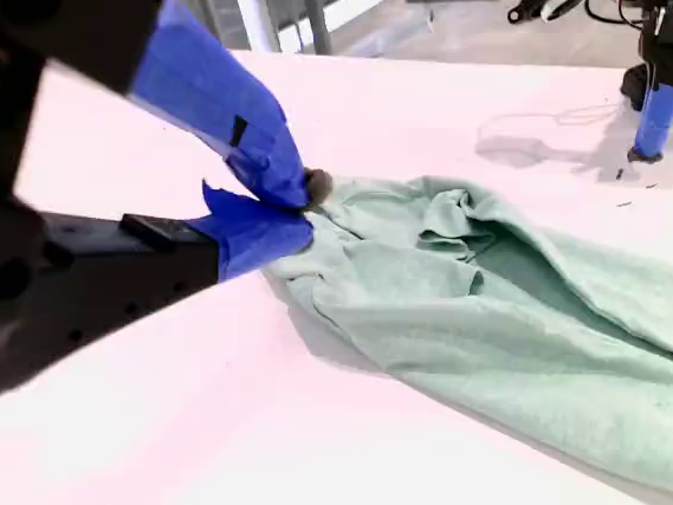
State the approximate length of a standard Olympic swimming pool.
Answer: A standard Olympic swimming pool is 50 metres long.
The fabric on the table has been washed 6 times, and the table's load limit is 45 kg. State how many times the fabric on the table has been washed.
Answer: The fabric has been washed 6 times.
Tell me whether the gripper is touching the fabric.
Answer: Yes, the gripper's fingertips are touching the fabric.
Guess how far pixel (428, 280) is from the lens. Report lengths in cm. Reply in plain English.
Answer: Looks like 18.4 centimetres.
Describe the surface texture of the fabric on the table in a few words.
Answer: Soft, wrinkled and folded
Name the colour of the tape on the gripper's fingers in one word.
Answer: Blue
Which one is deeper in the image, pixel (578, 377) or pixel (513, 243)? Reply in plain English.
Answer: Pixel (513, 243), I'd say.
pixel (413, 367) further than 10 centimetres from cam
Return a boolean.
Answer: true
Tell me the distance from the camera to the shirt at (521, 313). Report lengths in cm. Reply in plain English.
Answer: I'd estimate 15.5 centimetres.
